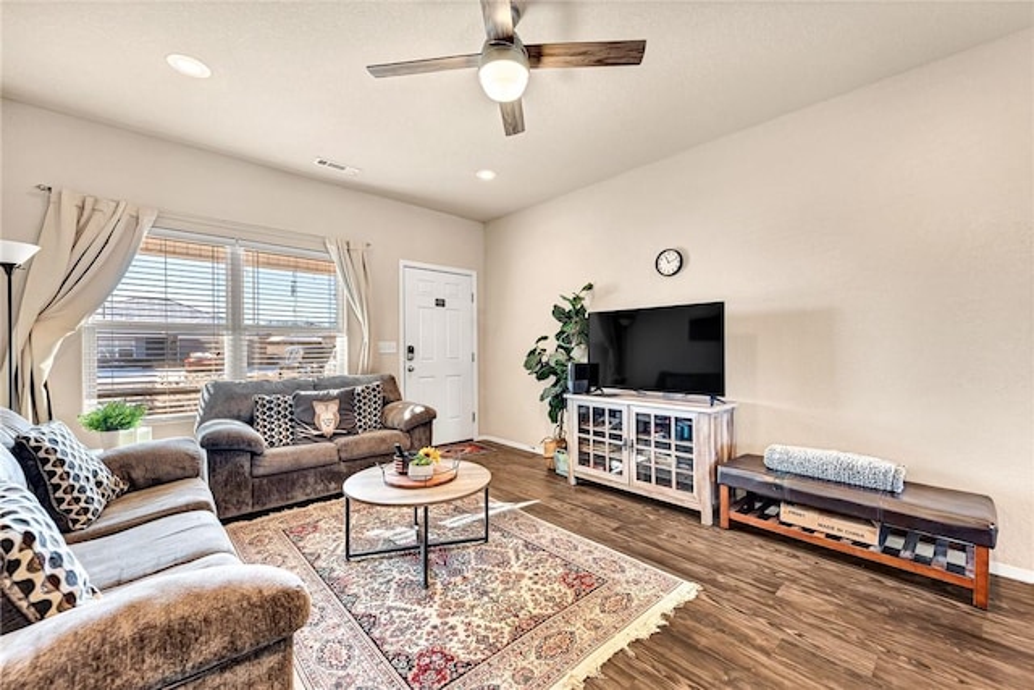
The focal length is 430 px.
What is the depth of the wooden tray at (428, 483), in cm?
228.9
